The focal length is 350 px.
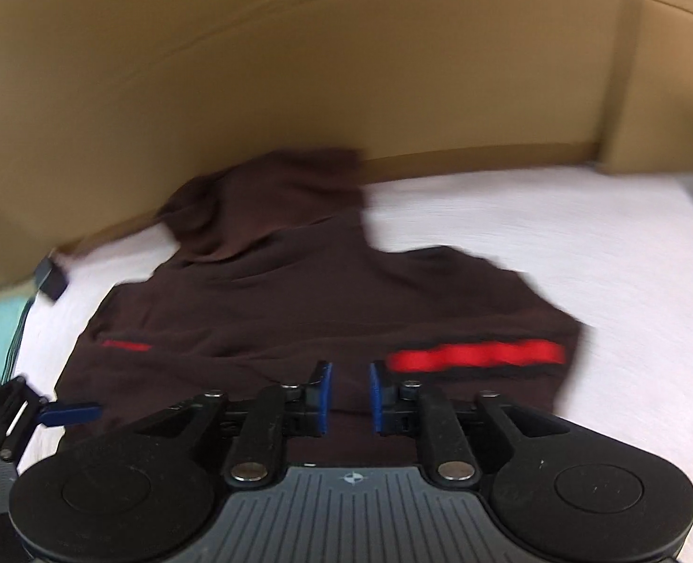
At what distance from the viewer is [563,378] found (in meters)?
0.17

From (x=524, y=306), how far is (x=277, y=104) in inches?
8.68

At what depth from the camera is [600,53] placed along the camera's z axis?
16.6cm

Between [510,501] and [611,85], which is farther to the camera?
[611,85]

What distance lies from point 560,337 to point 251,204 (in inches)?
8.81

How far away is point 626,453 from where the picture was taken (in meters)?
0.05

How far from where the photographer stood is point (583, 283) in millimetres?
210

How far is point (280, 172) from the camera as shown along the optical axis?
0.24m

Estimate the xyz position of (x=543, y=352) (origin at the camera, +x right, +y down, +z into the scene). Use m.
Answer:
(0.111, 0.039, 0.171)

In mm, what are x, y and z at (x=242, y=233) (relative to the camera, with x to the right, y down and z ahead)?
(-76, -35, 247)

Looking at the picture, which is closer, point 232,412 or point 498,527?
point 498,527

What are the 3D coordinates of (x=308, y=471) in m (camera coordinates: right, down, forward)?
(-0.007, 0.035, 0.058)

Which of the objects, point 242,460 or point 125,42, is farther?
point 125,42

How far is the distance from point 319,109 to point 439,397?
0.728ft

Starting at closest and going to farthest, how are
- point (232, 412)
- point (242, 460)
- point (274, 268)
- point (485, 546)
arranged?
point (485, 546) < point (242, 460) < point (232, 412) < point (274, 268)

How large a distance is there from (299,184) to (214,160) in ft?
0.30

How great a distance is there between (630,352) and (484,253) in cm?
13.1

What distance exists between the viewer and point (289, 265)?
0.797 ft

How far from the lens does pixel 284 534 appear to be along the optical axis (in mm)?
42

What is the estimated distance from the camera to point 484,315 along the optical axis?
7.70 inches

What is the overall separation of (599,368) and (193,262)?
0.31 meters

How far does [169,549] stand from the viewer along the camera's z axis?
3.5 centimetres

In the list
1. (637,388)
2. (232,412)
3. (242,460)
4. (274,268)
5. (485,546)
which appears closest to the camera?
(485,546)
